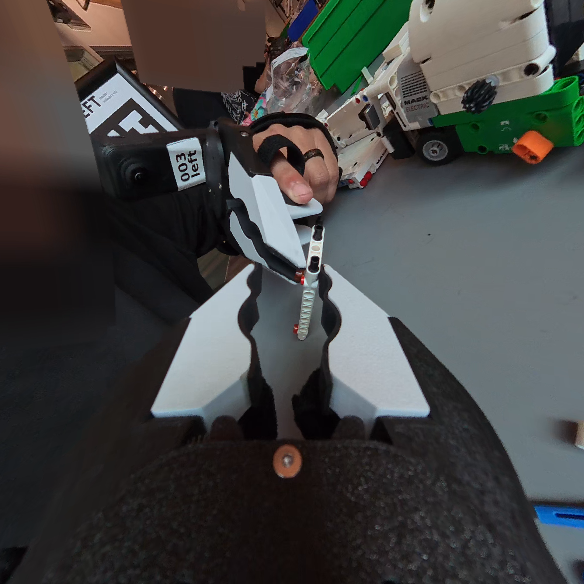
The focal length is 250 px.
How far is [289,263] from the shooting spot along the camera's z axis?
0.140 metres

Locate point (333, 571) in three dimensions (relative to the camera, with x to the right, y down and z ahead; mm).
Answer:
(6, 42, 37)

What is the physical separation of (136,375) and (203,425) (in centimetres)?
2.6

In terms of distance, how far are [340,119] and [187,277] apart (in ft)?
0.997

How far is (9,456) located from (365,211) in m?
0.356

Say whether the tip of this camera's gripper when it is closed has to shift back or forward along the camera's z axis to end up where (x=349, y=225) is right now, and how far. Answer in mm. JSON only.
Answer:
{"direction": "forward", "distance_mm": 88}

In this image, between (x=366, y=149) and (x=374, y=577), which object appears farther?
(x=366, y=149)

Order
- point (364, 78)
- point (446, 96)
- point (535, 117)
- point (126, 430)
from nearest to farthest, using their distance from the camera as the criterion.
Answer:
point (126, 430) < point (535, 117) < point (446, 96) < point (364, 78)

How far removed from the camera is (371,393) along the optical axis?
6.7 cm

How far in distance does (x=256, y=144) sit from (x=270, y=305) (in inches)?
6.03

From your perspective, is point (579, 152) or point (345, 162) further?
point (345, 162)

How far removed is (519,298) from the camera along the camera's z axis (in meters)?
0.114

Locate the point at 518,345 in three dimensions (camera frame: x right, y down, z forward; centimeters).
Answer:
(9.8, 2.3, 10.6)

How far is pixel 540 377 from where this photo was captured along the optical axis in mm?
96

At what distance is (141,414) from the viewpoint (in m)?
0.062

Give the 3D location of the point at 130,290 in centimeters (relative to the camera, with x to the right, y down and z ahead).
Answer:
(-20.6, -0.2, 31.2)

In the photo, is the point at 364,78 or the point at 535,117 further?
the point at 364,78

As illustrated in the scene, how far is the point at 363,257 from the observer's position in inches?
7.98

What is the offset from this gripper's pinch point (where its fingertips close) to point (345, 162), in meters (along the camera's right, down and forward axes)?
(0.063, -0.138, 0.136)

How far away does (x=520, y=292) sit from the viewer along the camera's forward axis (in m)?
0.115

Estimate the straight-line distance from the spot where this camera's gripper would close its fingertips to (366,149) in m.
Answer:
0.188

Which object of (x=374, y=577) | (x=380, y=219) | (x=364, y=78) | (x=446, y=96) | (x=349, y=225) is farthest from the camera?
(x=364, y=78)

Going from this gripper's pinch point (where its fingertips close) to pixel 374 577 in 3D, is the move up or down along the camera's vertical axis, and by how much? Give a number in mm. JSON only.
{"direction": "down", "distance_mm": 58}

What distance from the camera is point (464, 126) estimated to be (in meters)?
0.148

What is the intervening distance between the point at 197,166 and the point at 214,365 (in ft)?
0.691

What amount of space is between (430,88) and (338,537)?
0.203 m

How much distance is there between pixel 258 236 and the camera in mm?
174
